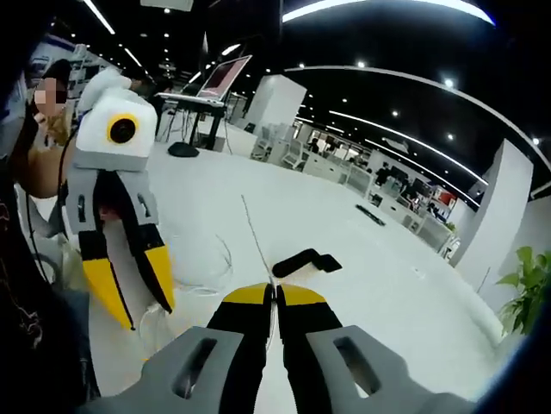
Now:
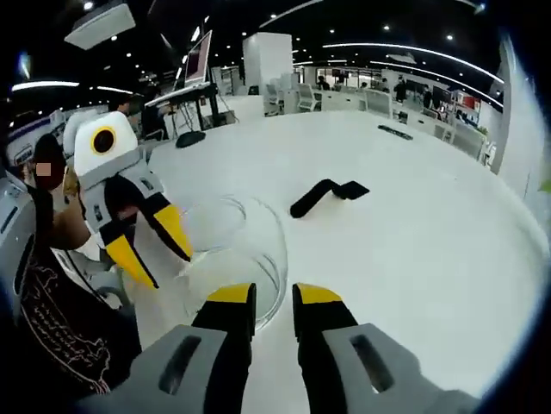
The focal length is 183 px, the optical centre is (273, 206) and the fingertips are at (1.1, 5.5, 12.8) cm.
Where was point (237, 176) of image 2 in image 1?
[224, 213]
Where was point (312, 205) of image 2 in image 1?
[295, 269]
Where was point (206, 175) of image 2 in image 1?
[193, 198]
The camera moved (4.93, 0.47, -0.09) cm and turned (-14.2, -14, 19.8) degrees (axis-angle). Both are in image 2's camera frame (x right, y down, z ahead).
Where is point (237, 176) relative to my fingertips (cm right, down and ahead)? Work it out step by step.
In image 1: (224, 213)
Lens distortion: small
Without the rotation = (224, 213) rotated by (14.2, 14, -19.8) degrees = (266, 177)
Shift in x = 266 − 237 = 29 px
Pixels from centre = 266 − 273 = -7 px
Depth = (focal length × move right − pixels from centre × move ahead) ÷ shift = (183 × 4.93 − (-7) × (-0.09)) ÷ 29 = (902.19 − 0.63) ÷ 29 = 901.56 ÷ 29 = 31.1 cm
Right of the camera ≈ -6.4 cm
Down from the camera ≈ -5.2 cm
From the fingertips = (right, down, depth) − fingertips = (-6.4, -5.2, 31.1) − (1.1, 5.5, 12.8) = (-7.5, -10.7, 18.3) cm
Would closing now pinch that exact spot? no
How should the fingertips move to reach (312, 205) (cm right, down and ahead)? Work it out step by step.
In image 1: (295, 269)
Lens distortion: small
Without the rotation = (295, 269) rotated by (14.2, 14, -19.8) degrees = (353, 206)
Shift in x = 353 − 312 = 41 px
Pixels from centre = 353 − 273 = 80 px
Depth = (focal length × move right − pixels from centre × move ahead) ÷ shift = (183 × 4.93 − 80 × (-0.09)) ÷ 41 = (902.19 − (-7.2)) ÷ 41 = 909.39 ÷ 41 = 22.2 cm
Right of the camera = (x − centre x) × depth ÷ focal length = (312 − 273) × 22.2 ÷ 183 = 4.7 cm
Down from the camera = (y − centre y) × depth ÷ focal length = (205 − 206) × 22.2 ÷ 183 = -0.1 cm
From the fingertips = (right, down, depth) − fingertips = (4.7, -0.1, 22.2) − (1.1, 5.5, 12.8) = (3.6, -5.6, 9.4) cm
Would closing now pinch that exact spot? no
